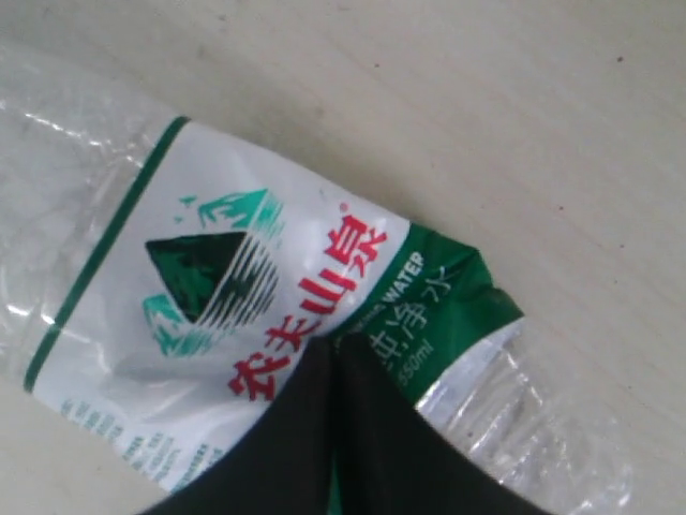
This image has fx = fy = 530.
**Question:** How far left/right must the TCP travel to sit in line with the bottle at pixel (x=248, y=278)?
**Answer:** Probably 0.7 in to the left.

**Question:** up or down, end-effector frame, gripper line to the bottle at pixel (x=248, y=278), how far
**Answer:** You need 1.1 in up.

**Question:** How far away does the bottle at pixel (x=248, y=278) sit from the point where this was shot?
**Answer:** Estimated at 4.1 in.

